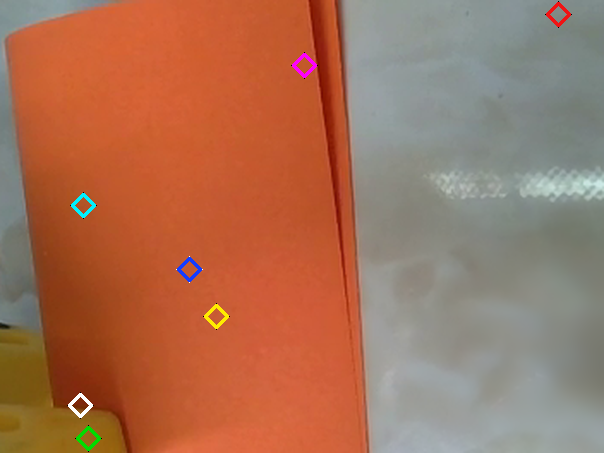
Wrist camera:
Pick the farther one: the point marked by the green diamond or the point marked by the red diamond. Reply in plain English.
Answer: My answer is the point marked by the green diamond.
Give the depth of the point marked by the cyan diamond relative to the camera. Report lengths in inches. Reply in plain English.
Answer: About 6.3 inches.
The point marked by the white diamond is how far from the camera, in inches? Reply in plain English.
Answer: About 6.5 inches.
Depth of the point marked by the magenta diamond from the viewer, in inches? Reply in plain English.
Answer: That's 5.3 inches.
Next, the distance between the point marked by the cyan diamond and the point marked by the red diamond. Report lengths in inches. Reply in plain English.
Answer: I'd say 4.3 inches.
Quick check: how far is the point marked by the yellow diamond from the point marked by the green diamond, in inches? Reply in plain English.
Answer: It comes to 1.6 inches.
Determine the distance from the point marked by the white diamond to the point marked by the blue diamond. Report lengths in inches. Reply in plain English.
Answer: They're about 1.9 inches apart.
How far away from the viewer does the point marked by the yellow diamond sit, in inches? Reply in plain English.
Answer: Approximately 5.8 inches.
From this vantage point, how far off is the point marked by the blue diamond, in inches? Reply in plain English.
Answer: The camera is 5.9 inches from the point marked by the blue diamond.
